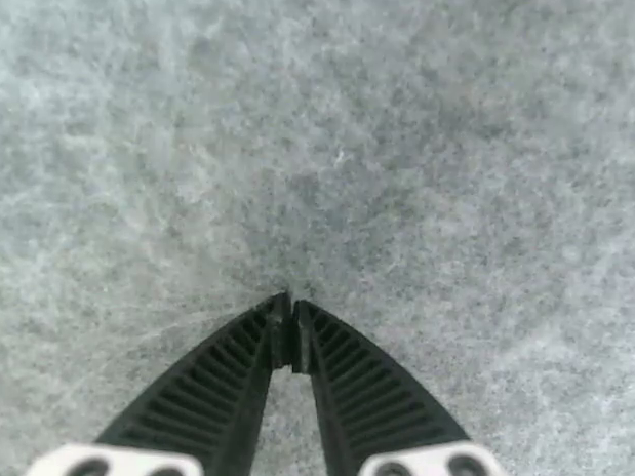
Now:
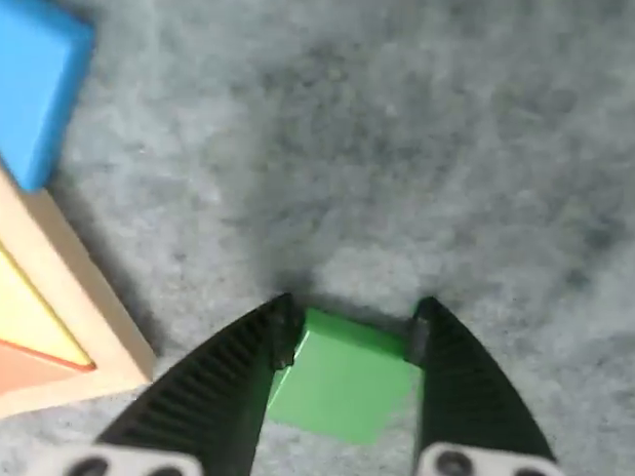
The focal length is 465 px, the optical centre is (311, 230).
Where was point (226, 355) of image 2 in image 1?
on the gripper
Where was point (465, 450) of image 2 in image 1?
on the gripper
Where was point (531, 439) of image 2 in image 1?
on the gripper
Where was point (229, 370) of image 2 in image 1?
on the gripper
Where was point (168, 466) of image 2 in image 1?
on the gripper
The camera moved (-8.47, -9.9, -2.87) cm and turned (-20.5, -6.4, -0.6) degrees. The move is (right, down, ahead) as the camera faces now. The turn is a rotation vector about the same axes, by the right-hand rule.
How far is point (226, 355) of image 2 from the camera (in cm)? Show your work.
Same point in image 1: it moves with the camera, so can't triangulate
Estimated depth ≈ 10.1 cm
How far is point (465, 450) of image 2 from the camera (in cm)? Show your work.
Same point in image 1: it moves with the camera, so can't triangulate
Estimated depth ≈ 7.3 cm
